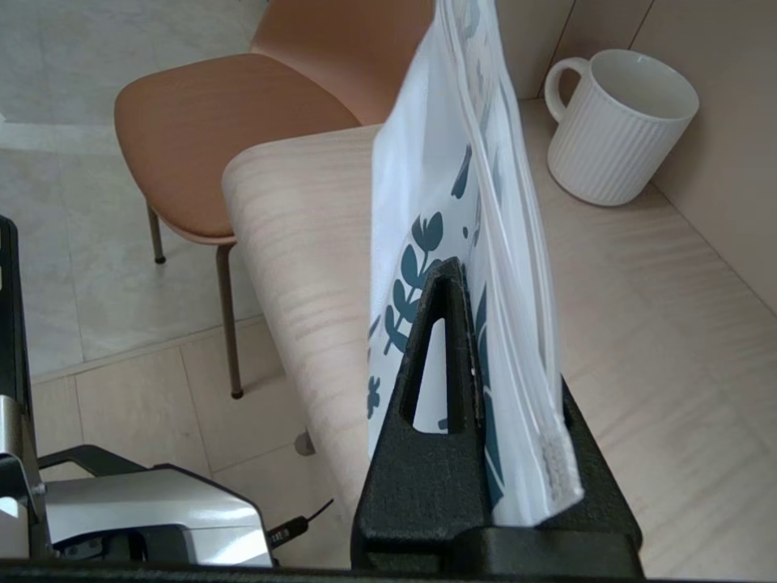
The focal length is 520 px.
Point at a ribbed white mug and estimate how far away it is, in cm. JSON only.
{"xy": [618, 125], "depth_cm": 38.2}
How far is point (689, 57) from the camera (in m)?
0.41
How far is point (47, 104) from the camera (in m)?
1.50
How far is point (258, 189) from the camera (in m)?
0.40
